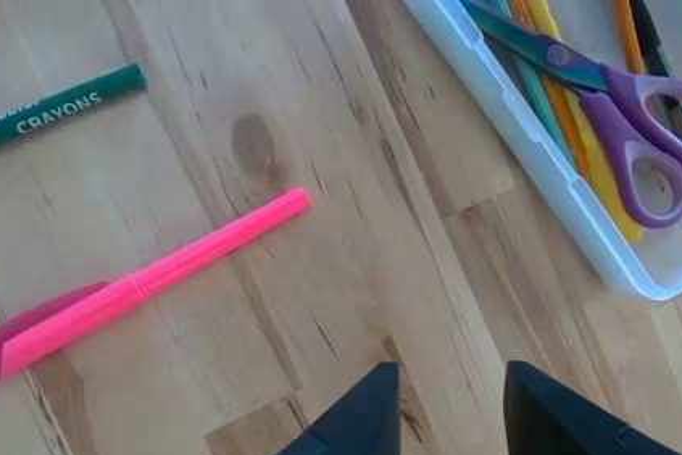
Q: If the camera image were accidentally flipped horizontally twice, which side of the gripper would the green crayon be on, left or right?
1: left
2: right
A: 1
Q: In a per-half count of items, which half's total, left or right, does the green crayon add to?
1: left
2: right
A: 1
